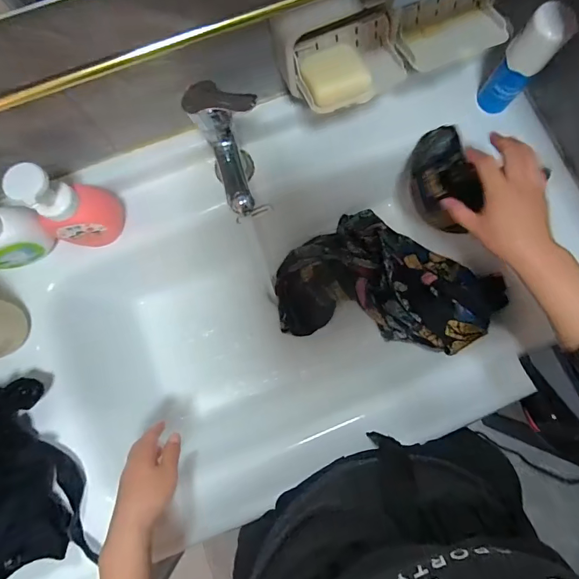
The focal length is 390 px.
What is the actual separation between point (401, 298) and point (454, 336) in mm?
94

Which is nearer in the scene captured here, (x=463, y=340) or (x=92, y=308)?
(x=463, y=340)

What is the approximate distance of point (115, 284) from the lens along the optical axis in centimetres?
61.2

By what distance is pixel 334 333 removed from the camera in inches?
25.75

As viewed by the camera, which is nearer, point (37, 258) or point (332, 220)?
point (37, 258)

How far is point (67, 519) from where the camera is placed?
19.71 inches

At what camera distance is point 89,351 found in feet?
1.956

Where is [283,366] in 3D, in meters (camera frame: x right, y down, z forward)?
(-0.008, 0.126, 0.659)

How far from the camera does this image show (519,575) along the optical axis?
8.46 inches

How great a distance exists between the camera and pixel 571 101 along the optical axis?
0.508 metres

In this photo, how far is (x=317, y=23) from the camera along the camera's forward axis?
39.2cm

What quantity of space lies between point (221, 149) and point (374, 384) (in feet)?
1.350

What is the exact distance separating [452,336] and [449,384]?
0.252 feet

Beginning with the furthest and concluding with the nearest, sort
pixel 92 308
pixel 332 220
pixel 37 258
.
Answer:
1. pixel 332 220
2. pixel 92 308
3. pixel 37 258

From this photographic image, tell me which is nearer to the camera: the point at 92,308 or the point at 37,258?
the point at 37,258

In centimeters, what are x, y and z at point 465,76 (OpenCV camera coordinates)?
(26.2, -31.8, 55.5)

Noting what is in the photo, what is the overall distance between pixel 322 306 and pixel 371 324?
86 mm

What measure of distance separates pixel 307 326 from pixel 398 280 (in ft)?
0.549

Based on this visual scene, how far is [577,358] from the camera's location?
35.5 cm

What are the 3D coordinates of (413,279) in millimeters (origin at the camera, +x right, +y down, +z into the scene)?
(192, -16, 596)

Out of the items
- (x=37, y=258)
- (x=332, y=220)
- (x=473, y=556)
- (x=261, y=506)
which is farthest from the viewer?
(x=332, y=220)

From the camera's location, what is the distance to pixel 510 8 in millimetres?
510

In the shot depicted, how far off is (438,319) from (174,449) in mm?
385
